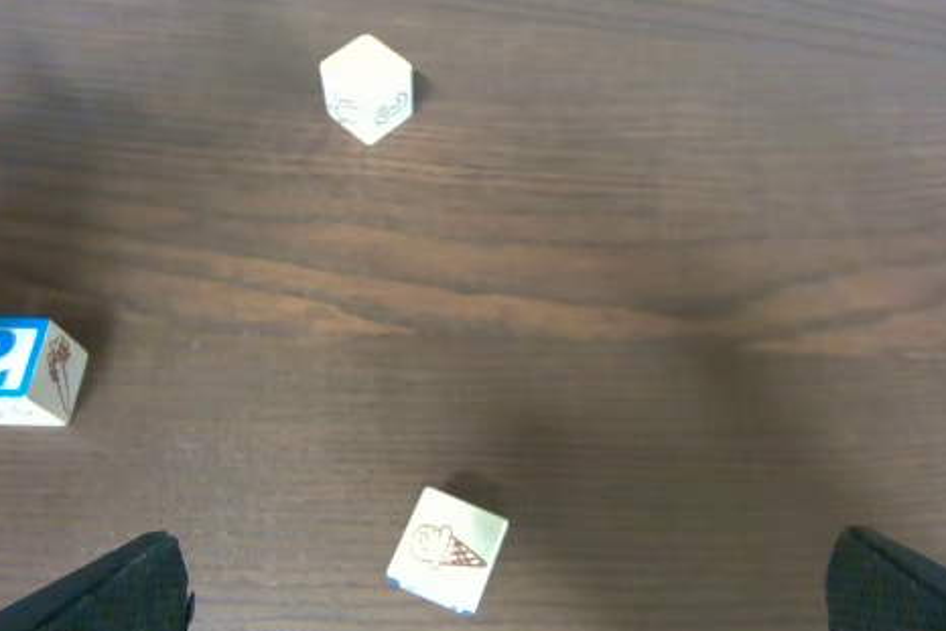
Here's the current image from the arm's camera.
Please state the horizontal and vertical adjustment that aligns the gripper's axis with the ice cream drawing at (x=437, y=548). 1.9 cm to the left and 7.4 cm down
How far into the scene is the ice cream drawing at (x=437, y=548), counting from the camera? 20.7 cm
